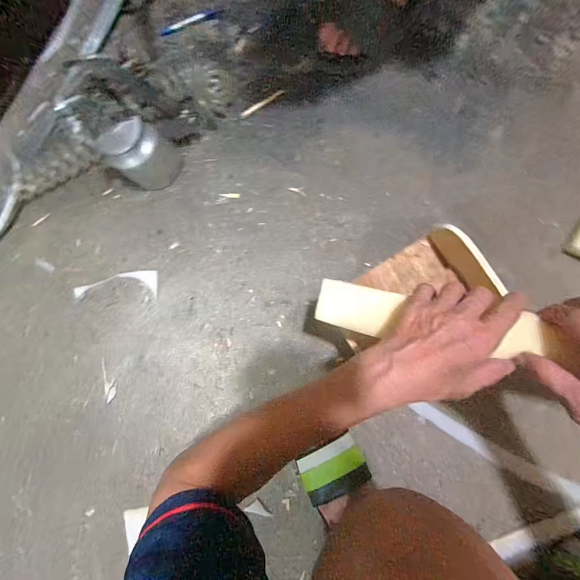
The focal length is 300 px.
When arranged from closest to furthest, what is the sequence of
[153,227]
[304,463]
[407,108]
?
[304,463], [407,108], [153,227]

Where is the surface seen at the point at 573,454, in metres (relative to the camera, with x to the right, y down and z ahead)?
(0.435, 0.252, 0.461)

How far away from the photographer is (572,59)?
0.495 meters

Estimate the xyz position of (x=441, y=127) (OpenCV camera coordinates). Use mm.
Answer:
(266, -285, 527)

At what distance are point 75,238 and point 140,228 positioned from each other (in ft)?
0.485

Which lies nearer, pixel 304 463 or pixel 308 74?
pixel 304 463

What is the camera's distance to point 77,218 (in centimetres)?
62.2

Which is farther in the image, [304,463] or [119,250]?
[119,250]

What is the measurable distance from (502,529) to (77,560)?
762mm

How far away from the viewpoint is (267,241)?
55.6 centimetres

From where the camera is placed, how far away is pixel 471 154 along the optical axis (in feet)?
1.702

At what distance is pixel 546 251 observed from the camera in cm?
49.1

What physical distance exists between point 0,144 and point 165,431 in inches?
28.28

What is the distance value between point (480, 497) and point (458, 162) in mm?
555

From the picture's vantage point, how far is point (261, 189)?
56.4 centimetres

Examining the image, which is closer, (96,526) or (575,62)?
(575,62)

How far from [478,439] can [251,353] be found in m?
0.401

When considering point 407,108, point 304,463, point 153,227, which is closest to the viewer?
point 304,463

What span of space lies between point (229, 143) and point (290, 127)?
0.121 m

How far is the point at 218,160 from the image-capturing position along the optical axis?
58.4 cm

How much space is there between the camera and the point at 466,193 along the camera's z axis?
0.521 meters

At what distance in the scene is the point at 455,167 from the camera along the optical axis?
1.716 feet

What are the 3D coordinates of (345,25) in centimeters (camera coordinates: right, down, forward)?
(10.2, -48.3, 54.9)
